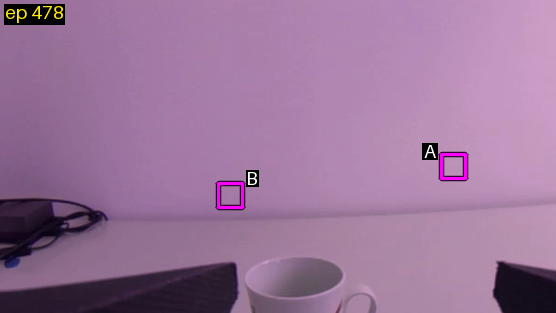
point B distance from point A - 441 mm
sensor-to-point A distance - 768 mm
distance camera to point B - 816 mm
